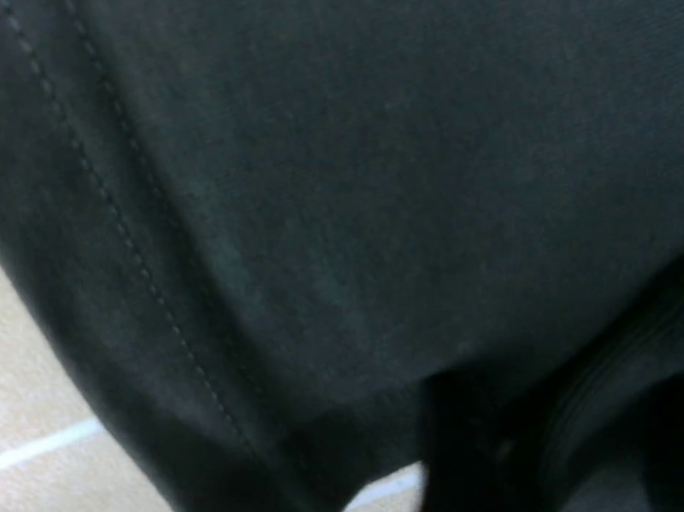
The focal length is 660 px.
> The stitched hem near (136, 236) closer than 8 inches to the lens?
Yes
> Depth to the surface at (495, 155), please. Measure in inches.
3.8
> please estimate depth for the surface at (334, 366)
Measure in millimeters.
106
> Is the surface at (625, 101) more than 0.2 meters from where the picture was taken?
No
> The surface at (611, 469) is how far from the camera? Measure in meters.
0.115
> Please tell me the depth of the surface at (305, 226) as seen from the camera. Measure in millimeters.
96
